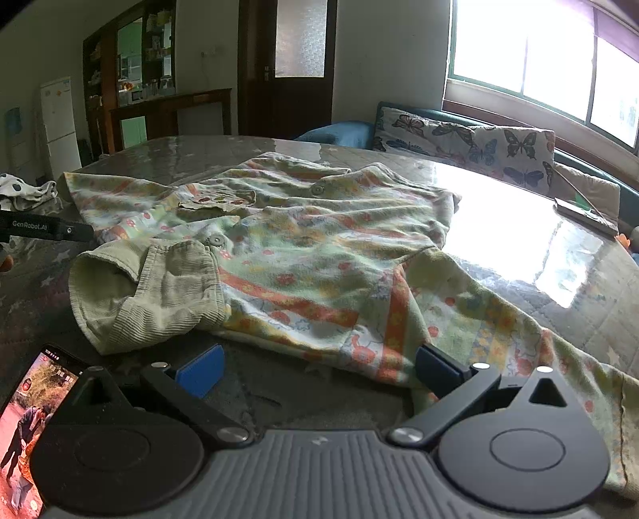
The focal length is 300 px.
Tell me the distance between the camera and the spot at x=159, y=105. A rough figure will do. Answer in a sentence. I'd say 1.6 m.
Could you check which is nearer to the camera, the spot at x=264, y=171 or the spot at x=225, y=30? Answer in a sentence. That's the spot at x=264, y=171.
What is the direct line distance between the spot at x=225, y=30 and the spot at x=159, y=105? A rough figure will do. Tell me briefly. approx 1.0 m
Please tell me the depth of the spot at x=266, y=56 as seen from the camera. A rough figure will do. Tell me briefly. Looks like 2.1 m.
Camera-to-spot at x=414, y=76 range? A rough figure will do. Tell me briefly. 1.6 m, roughly.
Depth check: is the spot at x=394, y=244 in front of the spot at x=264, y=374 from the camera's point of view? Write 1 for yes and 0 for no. 0
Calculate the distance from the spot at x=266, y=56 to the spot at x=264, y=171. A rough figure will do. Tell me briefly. Roughly 2.4 m in a straight line.
